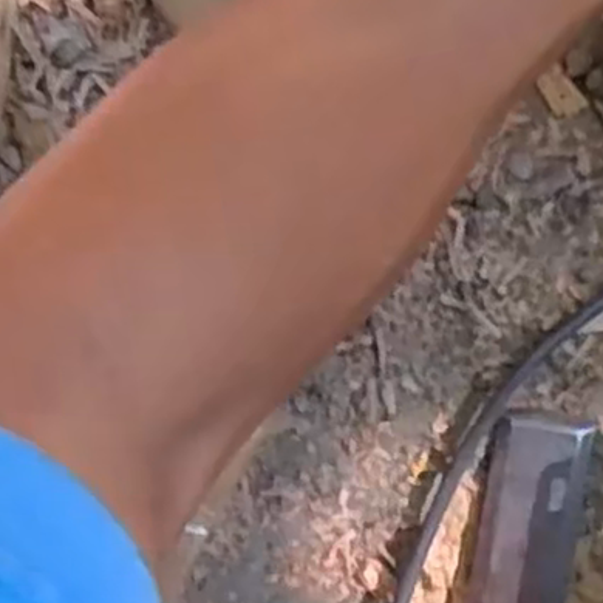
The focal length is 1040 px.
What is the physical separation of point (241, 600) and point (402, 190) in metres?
0.249

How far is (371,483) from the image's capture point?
420mm

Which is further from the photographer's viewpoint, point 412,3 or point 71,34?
point 71,34

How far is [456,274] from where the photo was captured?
1.379 ft

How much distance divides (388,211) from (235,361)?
48 millimetres

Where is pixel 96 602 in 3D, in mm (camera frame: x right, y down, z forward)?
(-29, 42, 141)

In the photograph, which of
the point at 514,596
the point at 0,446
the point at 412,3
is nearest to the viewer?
the point at 0,446

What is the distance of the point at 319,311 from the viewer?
8.02 inches

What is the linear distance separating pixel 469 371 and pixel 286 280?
0.241 meters

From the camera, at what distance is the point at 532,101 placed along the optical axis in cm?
42.0

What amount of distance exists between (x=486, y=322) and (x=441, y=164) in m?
0.203

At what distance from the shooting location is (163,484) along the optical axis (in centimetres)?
18.0

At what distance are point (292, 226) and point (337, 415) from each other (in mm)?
240

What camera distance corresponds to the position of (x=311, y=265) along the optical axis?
19.5 cm

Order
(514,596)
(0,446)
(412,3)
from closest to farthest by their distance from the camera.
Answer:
(0,446) < (412,3) < (514,596)

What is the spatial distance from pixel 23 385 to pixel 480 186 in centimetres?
29.6

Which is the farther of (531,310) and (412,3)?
(531,310)

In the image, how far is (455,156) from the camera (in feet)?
0.750

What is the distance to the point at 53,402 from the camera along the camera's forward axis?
0.500 feet

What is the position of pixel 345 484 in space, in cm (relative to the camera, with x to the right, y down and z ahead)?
(1.8, 7.5, 42.0)

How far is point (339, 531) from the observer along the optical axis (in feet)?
1.377

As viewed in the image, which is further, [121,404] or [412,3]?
[412,3]

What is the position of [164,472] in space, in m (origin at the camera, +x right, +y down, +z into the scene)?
(-0.024, 0.030, 0.179)
